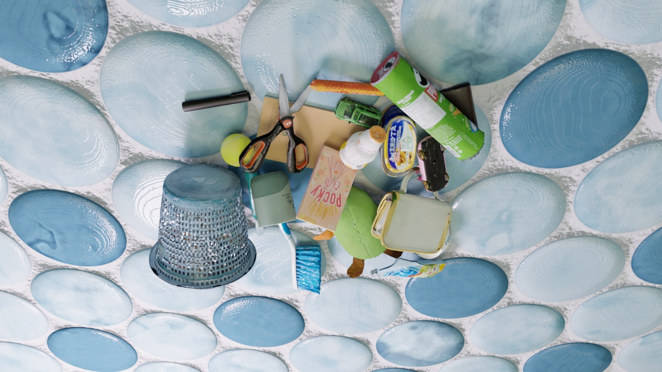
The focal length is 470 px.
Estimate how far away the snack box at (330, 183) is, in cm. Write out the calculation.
Edges: (339, 151), (311, 223)
Real span ≈ 15.7 cm
Apparent span = √((339 − 311)² + (223 − 151)²) = 77 px
Depth = focal length × real span ÷ apparent span = 470 × 15.7 ÷ 77 = 95.8 cm
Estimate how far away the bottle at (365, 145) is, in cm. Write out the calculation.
Edges: (382, 127), (345, 165)
Real span ≈ 10.1 cm
Apparent span = √((382 − 345)² + (165 − 127)²) = 53 px
Depth = focal length × real span ÷ apparent span = 470 × 10.1 ÷ 53 = 89.6 cm
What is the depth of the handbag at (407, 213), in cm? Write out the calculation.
Edges: (383, 196), (441, 252)
Real span ≈ 17.1 cm
Apparent span = √((441 − 383)² + (252 − 196)²) = 81 px
Depth = focal length × real span ÷ apparent span = 470 × 17.1 ÷ 81 = 99.2 cm
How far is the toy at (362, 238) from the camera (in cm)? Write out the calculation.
Edges: (347, 197), (401, 255)
Real span ≈ 17.9 cm
Apparent span = √((401 − 347)² + (255 − 197)²) = 79 px
Depth = focal length × real span ÷ apparent span = 470 × 17.9 ÷ 79 = 106.5 cm
